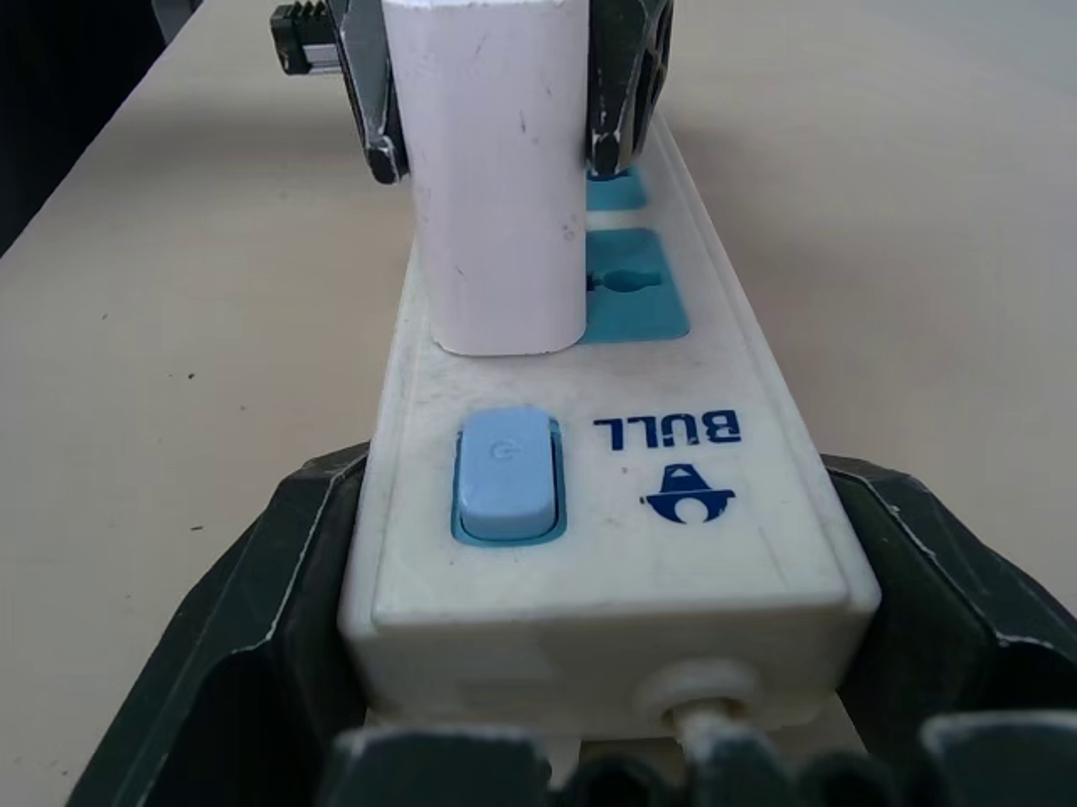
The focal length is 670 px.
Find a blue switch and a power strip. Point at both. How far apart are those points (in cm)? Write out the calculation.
Blue switch: at (507, 463), depth ≈ 7.5 cm
Power strip: at (704, 572), depth ≈ 6.7 cm
Offset in the image plane ≈ 2.3 cm
Depth offset = 7.5 - 6.7 = 0.8 cm
Total distance = sqrt(offset in the image plane^2 + depth offset^2) = sqrt(2.3^2 + 0.8^2) = 2.4 cm
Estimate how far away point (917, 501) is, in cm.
7.1
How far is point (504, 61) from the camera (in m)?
0.070
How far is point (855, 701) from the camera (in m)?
0.071
